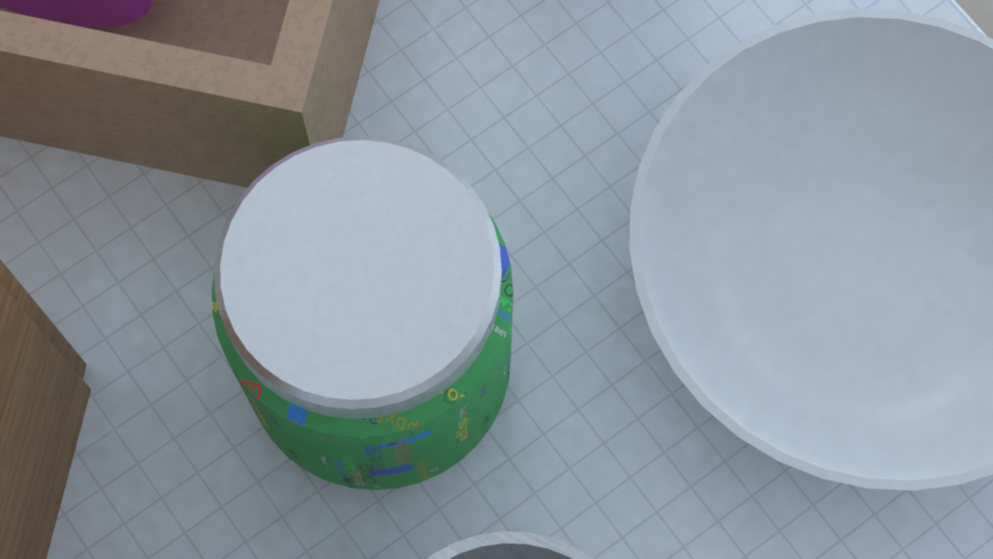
Give the depth of the jar at pixel 366,310 relative to the camera. Answer in centimetres. Number only.
46.5

Compute the depth of the bowl at pixel 832,245 in camera coordinates. Answer in centimetres. Number only.
57.1

Quick one: depth of the point at 902,352 in centimetres? Number only.
56.0

how far between the jar at pixel 366,310 and the bowl at pixel 832,245
Answer in centimetres. Number only.
18.0

Tell me: the point at 109,31 or the point at 212,85, which is nearer the camera?
point at 212,85

I want to know how far the point at 629,501 is from the camera. Answer in centimetres. Number only.
54.8

